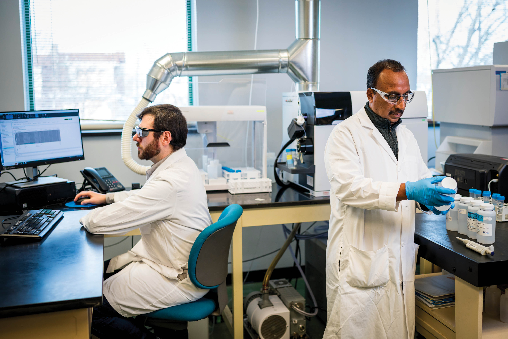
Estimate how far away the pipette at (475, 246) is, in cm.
140.3
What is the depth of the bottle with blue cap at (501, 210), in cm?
176.2
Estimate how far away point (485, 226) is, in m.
1.46
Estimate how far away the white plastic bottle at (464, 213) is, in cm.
160.4
